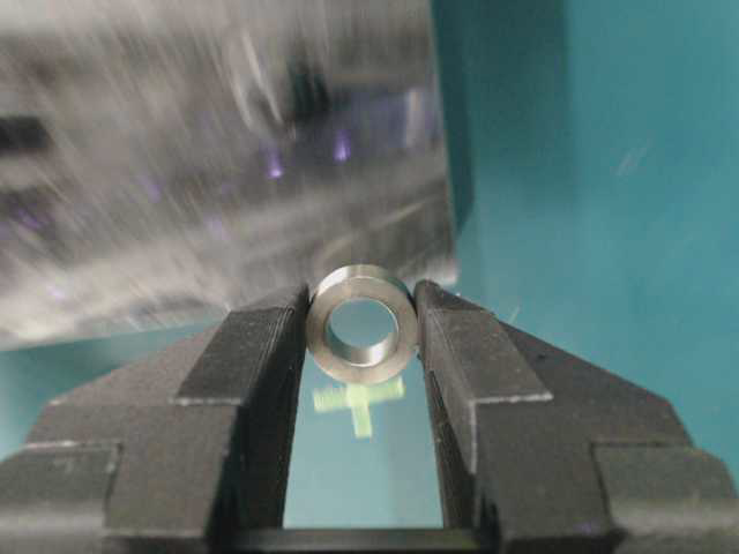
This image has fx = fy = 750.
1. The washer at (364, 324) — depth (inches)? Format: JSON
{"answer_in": 8.8}
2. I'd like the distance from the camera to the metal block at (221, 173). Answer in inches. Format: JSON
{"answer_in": 7.3}
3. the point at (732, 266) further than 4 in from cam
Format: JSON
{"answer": true}
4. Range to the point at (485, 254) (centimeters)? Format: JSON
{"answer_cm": 21.9}
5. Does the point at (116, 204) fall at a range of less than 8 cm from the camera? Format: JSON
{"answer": false}
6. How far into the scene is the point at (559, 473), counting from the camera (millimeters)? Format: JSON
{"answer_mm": 77}
